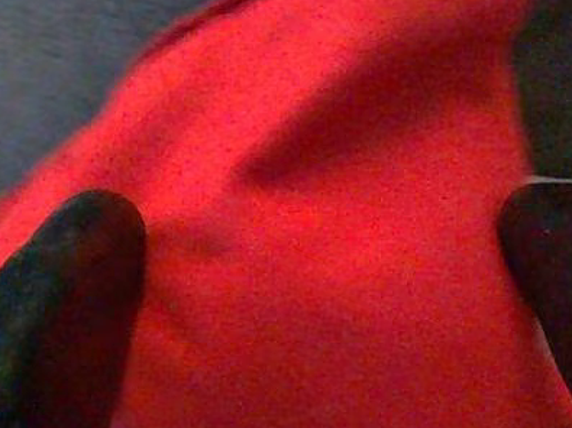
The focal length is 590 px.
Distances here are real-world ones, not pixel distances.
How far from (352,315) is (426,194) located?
0.97 inches

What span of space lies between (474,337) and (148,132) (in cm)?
6.9

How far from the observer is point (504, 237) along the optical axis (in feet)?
0.32

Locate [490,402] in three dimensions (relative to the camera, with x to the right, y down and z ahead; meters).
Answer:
(0.033, 0.030, 0.094)

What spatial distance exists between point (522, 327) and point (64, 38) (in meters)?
0.13

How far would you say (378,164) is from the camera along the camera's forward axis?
0.334 feet

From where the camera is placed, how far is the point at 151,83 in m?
0.12

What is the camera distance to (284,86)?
100 mm

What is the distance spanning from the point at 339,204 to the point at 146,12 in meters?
0.07

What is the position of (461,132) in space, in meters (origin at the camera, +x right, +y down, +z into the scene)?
(0.031, -0.015, 0.103)

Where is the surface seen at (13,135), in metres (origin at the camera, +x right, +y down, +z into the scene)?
(-0.082, -0.024, 0.173)

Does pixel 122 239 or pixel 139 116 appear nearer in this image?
pixel 122 239

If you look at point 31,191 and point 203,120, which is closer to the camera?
point 203,120

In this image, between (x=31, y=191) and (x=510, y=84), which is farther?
(x=31, y=191)

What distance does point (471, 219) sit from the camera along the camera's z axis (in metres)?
0.10

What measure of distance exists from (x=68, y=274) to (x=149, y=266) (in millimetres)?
29

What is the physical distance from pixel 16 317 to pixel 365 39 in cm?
6.6

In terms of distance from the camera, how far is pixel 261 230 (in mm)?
99

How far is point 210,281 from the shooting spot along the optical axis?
0.323ft

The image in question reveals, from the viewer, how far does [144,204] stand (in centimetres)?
10.7

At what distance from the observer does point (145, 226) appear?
0.10 m
